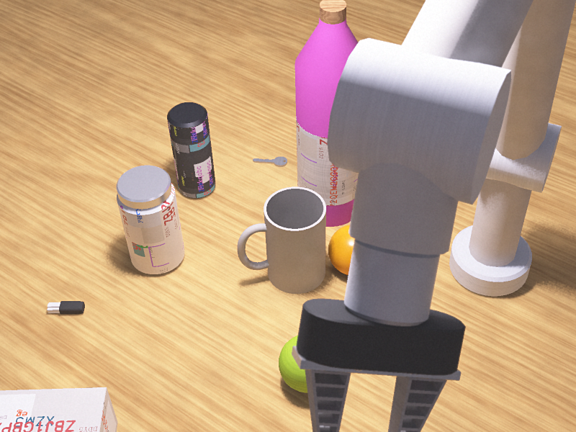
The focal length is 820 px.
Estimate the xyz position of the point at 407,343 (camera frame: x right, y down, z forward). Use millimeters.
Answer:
(67, 71, 461)

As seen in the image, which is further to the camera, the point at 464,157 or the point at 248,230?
the point at 248,230

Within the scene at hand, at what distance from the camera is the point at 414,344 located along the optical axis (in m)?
0.46

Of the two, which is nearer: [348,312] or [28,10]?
[348,312]

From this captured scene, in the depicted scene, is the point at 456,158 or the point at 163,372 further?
the point at 163,372

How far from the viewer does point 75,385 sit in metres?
0.94

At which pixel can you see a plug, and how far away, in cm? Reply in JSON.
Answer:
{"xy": [66, 307], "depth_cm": 100.6}

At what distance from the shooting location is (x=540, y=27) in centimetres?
69.9

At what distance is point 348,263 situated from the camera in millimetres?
1011

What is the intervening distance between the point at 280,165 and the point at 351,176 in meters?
0.17

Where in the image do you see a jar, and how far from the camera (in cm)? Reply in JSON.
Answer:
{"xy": [150, 219], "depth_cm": 97.9}

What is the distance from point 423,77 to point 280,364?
1.772 feet

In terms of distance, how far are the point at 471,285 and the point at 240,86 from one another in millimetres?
534

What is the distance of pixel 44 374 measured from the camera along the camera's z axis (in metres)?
0.95

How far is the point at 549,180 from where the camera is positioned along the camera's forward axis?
1.16 metres

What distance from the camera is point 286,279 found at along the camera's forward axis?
101.2cm

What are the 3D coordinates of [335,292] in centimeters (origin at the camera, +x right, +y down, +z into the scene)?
(5.9, 9.6, 102.8)

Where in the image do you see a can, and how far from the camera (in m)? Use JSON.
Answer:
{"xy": [191, 149], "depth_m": 1.085}

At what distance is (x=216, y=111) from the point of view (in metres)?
1.29

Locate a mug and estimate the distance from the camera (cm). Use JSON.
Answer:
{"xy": [291, 247], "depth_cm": 96.8}

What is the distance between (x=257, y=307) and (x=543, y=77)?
445 millimetres
